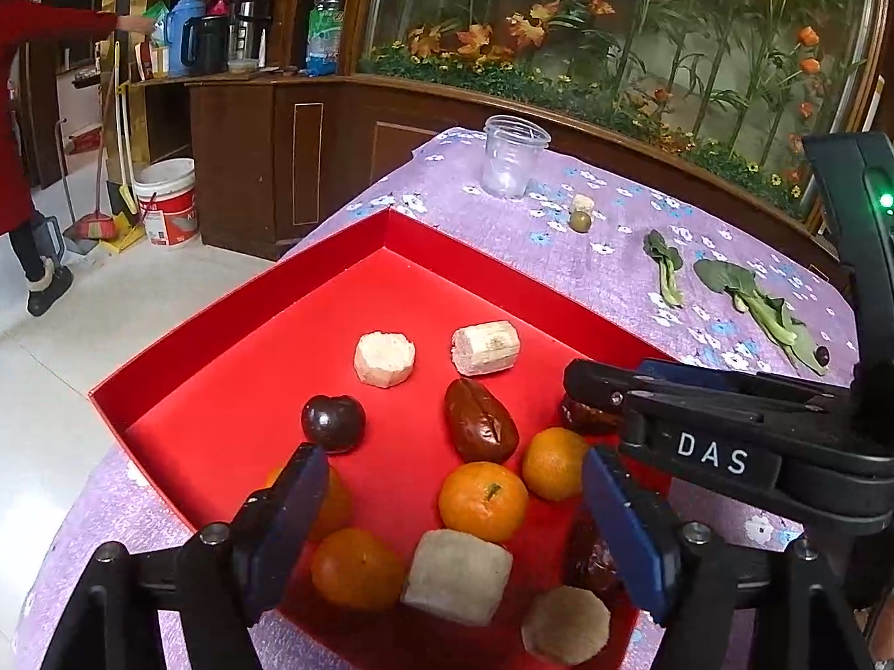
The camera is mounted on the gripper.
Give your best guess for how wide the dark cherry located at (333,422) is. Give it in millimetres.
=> 29 mm
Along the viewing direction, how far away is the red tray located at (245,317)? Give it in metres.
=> 0.205 m
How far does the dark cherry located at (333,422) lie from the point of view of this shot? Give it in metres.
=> 0.169 m
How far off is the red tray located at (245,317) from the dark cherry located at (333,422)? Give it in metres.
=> 0.087 m
